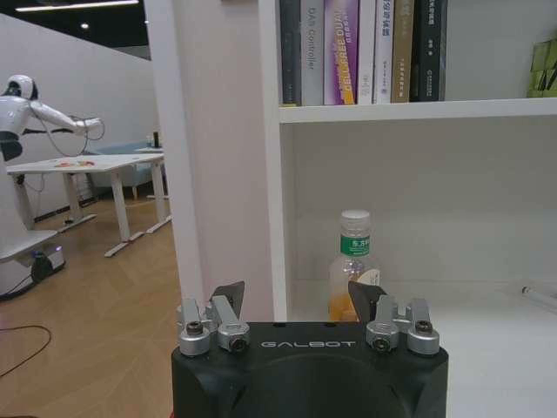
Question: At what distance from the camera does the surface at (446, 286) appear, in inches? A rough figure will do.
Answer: I'd estimate 27 in.

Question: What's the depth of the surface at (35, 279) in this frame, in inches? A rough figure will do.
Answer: About 90 in.

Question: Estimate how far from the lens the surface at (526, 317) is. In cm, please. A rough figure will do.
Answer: 59 cm or so.

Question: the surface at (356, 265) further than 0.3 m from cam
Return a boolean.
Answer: true

